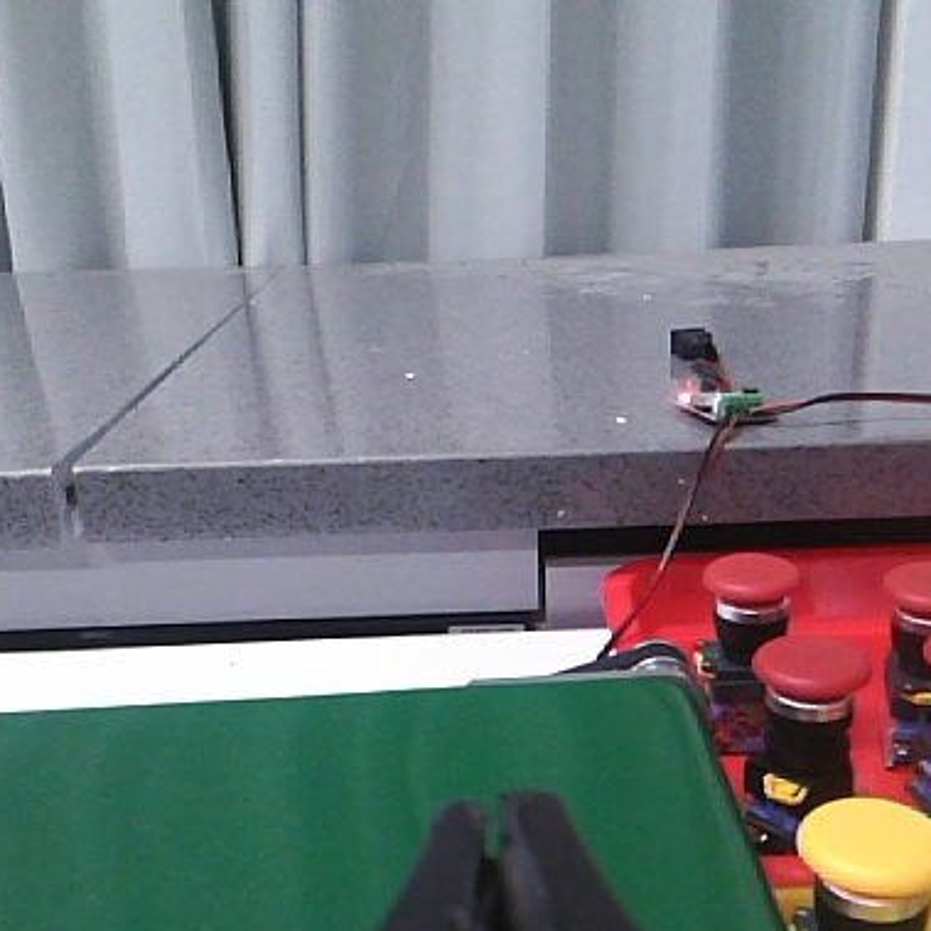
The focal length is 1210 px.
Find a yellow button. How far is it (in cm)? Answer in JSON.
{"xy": [868, 846], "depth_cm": 30.9}
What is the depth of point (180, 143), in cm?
113.5
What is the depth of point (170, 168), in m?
1.146
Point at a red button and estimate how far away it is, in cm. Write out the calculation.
Pixel: (819, 669)
Opposite edges: (755, 669), (870, 669)
Apparent size = 870 - 755 = 115 px
Physical size ≈ 3.7 cm
Distance = focal length × physical size / apparent size = 1210 × 3.7 / 115 = 38.9 cm
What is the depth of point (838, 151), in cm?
117.1
